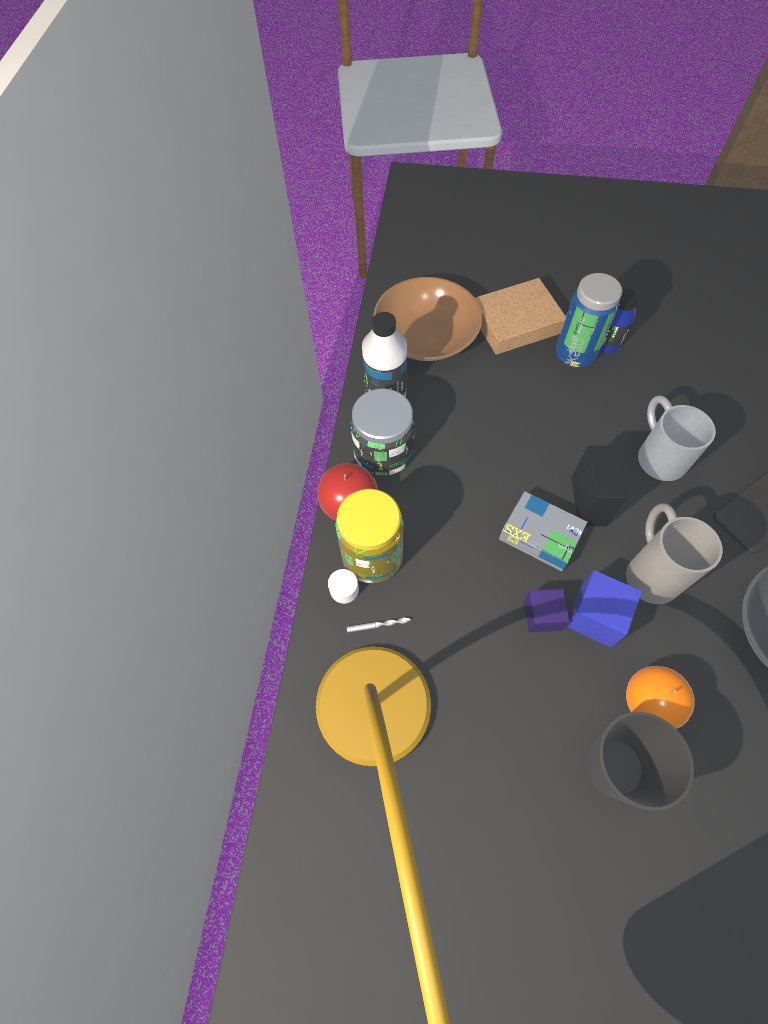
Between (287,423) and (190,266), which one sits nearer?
(190,266)

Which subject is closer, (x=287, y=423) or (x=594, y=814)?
(x=594, y=814)

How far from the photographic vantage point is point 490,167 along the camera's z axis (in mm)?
1764

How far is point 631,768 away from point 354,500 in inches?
16.68

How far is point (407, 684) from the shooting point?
0.702 m

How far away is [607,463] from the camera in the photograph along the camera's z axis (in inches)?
29.60

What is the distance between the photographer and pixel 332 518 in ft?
2.571

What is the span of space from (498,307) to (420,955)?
33.15 inches

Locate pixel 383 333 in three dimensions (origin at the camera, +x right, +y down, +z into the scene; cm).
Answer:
(-0.1, -22.5, 77.2)

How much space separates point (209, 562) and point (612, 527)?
65.4cm

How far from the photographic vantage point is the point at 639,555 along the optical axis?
738 mm

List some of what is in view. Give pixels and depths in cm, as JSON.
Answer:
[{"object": "mug", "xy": [681, 430], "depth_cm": 82.9}, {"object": "bottle", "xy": [385, 355], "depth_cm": 79.5}]

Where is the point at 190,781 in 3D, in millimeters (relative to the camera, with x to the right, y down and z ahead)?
(-345, 480, 1093)

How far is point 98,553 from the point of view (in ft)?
2.285

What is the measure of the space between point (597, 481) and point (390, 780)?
1.652 ft

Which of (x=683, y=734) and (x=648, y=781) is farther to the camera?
(x=683, y=734)

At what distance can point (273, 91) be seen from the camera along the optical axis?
257.1cm

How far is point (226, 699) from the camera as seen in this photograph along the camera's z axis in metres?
1.248
